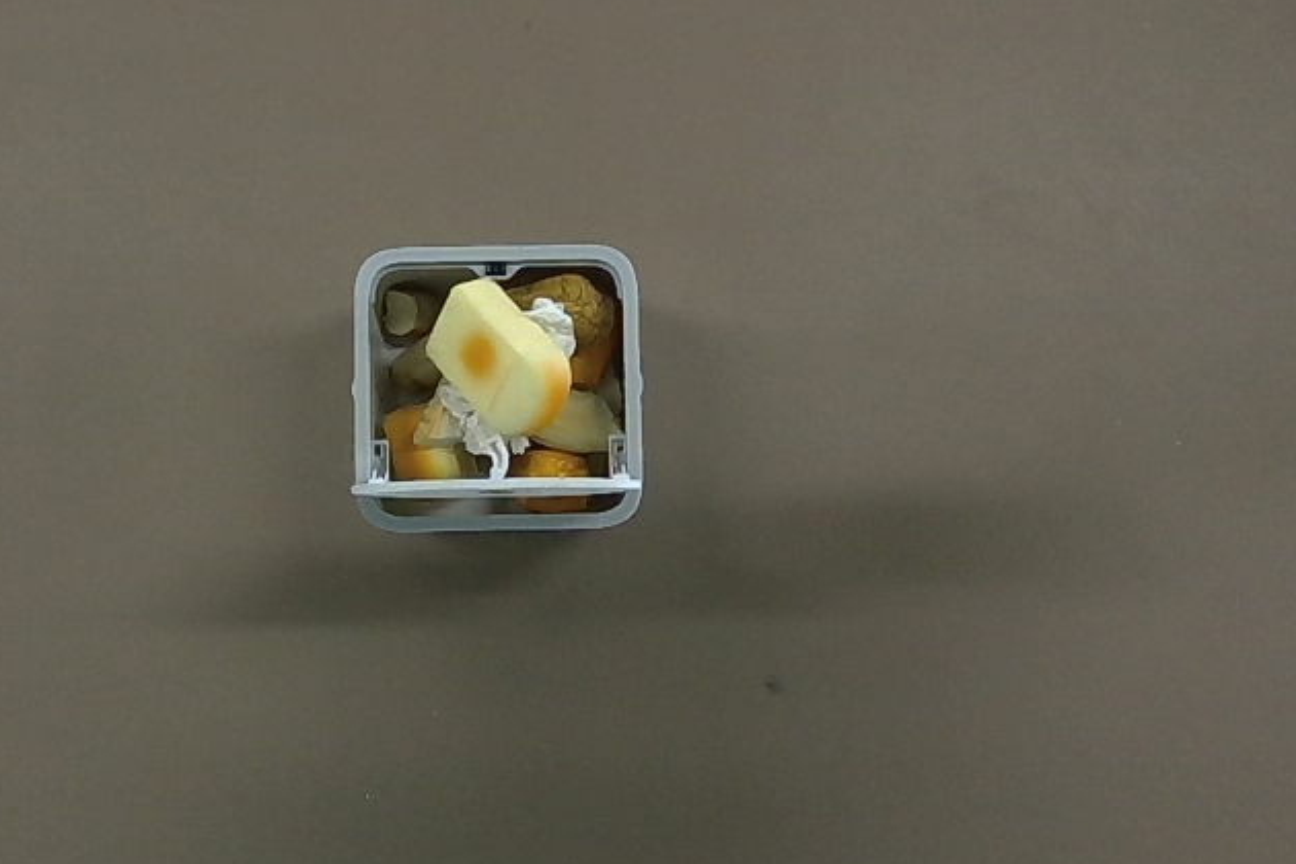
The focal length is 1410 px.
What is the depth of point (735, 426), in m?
0.849
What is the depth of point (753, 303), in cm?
85.9
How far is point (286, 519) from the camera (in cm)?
84.6
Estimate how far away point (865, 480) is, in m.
0.848
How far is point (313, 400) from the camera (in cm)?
85.4
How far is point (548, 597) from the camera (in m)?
0.842
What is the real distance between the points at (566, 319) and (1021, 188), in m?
0.322
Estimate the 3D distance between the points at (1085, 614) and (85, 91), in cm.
68.7
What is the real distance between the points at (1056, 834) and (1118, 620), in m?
0.130
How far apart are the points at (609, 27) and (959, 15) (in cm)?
21.9
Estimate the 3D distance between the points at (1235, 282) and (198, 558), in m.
0.648
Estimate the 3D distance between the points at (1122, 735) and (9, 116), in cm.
77.0
